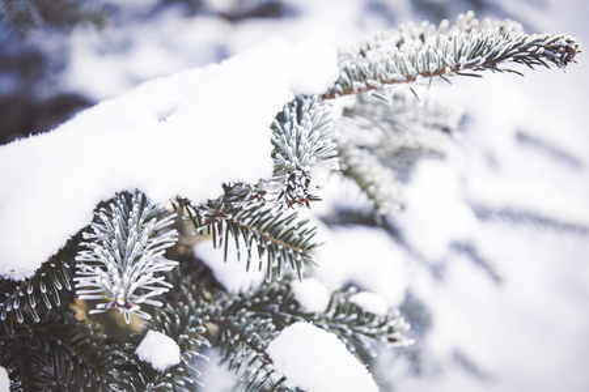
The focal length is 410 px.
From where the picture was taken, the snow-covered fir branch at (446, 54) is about 242mm away.
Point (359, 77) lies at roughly 276mm from the camera.
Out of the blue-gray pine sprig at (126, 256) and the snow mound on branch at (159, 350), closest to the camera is the blue-gray pine sprig.
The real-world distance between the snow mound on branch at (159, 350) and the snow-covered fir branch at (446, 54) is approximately 242mm.
